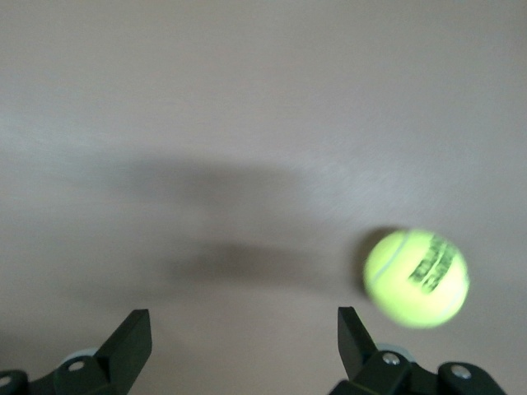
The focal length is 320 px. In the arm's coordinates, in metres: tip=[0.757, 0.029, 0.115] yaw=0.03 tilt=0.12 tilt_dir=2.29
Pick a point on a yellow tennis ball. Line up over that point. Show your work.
Yellow tennis ball: at (416, 275)
Spot straight below the gripper: (261, 264)
Error right in the image ≈ 0.108 m
Error up in the image ≈ 0.006 m (as if seen from straight overhead; perspective puts the point's pixel below the landing spot)
Image right, in the arm's axes = (cos(yaw), sin(yaw)) = (cos(0.03), sin(0.03)) = (1.000, 0.030)
Image up, in the arm's axes = (-sin(yaw), cos(yaw)) = (-0.030, 1.000)
Move = error right × image right + error up × image up = 0.108 × (1.000, 0.030) + 0.006 × (-0.030, 1.000) = (0.108, 0.009) m
Target = tip + move = (0.757, 0.029) + (0.108, 0.009) = (0.865, 0.038) m
Length of the move = √(0.108² + 0.009²) = 0.108 m
Lined up already (within 0.02 m)? 0.108 ≥ 0.02, so no
